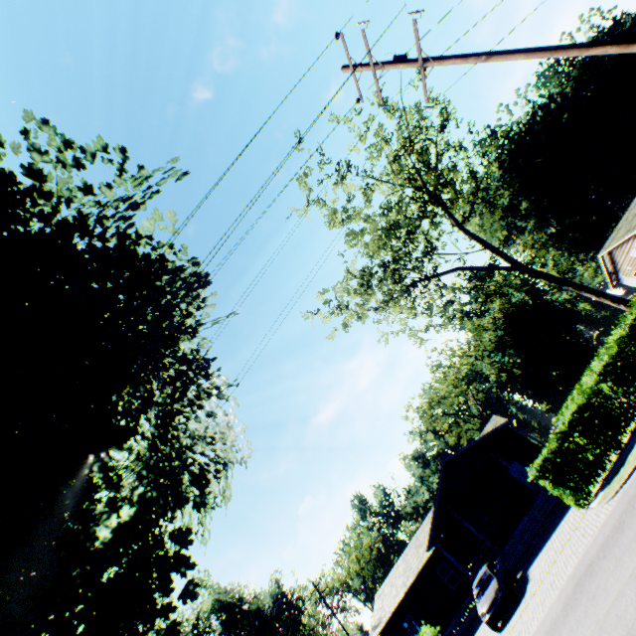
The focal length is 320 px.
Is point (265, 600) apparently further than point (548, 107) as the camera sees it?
Yes

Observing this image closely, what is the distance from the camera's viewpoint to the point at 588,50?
620cm

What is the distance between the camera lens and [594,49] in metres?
6.14

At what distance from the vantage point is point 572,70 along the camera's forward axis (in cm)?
6469

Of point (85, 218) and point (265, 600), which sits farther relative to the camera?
point (265, 600)

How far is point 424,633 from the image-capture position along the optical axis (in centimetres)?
1692

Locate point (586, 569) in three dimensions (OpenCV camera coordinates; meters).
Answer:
(7.90, 7.41, 9.35)

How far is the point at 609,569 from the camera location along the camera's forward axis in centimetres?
800

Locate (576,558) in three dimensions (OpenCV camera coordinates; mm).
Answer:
(8694, 8093, 10680)

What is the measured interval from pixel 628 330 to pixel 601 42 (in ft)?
46.1

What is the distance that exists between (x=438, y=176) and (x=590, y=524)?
20.5 meters

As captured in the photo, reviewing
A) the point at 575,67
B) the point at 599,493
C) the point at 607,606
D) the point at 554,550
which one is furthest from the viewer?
the point at 575,67

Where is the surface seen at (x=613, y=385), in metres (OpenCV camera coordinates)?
(13.44, 3.05, 14.45)

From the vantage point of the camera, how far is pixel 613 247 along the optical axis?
31.4 m

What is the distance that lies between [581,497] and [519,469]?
14.3 metres

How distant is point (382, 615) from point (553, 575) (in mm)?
21587

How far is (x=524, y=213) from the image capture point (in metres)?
52.1

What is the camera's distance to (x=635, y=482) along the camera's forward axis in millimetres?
9969

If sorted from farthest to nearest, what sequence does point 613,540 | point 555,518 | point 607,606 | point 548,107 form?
1. point 548,107
2. point 555,518
3. point 613,540
4. point 607,606

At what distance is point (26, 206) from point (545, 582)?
22.4 metres

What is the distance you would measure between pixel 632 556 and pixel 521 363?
5339 centimetres

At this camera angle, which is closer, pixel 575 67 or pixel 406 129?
pixel 406 129

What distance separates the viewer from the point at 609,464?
43.9ft
